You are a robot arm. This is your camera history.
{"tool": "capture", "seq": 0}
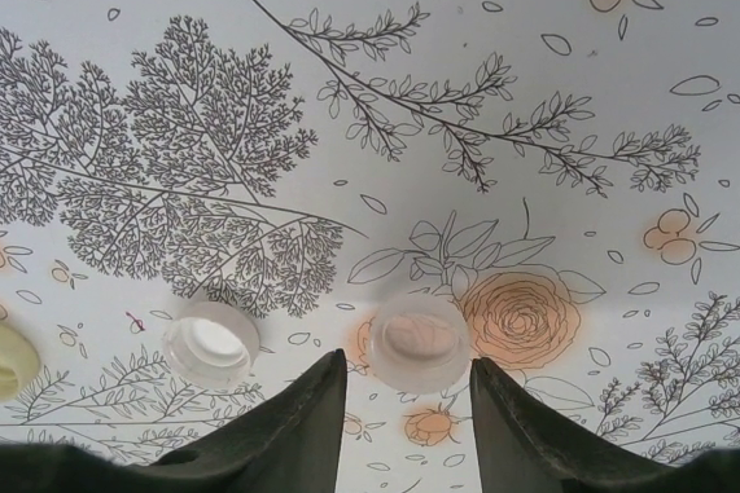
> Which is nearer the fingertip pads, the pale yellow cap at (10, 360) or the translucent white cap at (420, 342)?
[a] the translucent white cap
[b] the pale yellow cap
[a]
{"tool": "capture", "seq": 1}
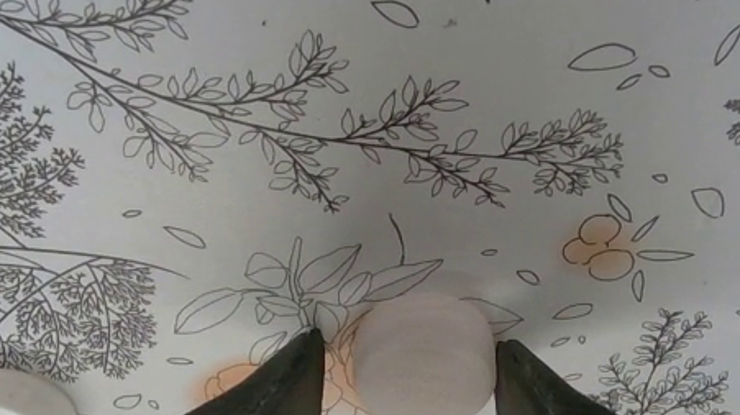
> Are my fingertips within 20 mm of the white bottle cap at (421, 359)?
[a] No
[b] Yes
[b]
